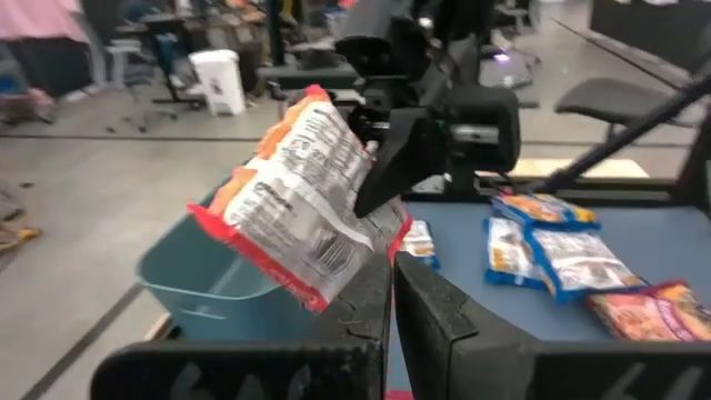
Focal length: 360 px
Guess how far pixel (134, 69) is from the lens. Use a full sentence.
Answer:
The distance between the lens and pixel (134, 69) is 345.2 centimetres.
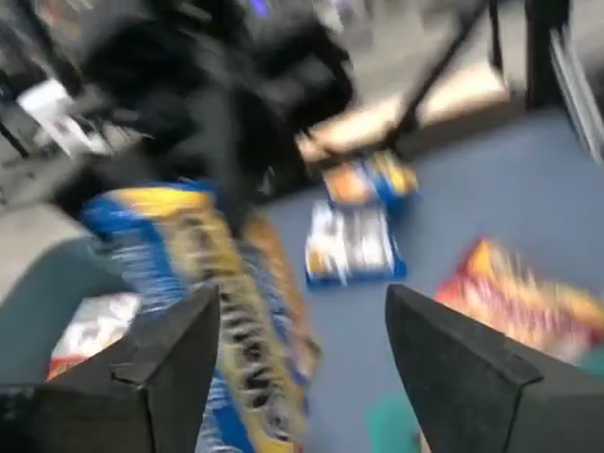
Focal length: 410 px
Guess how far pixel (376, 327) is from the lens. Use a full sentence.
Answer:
The distance between the lens and pixel (376, 327) is 42.4 centimetres.
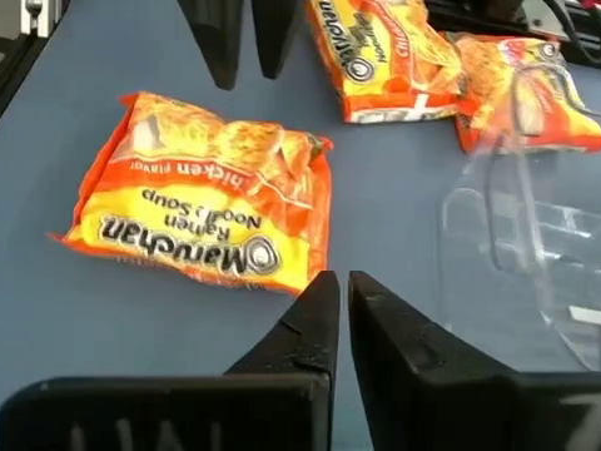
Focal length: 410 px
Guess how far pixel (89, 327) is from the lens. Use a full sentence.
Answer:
The distance between the lens and pixel (89, 327) is 21.6 centimetres.
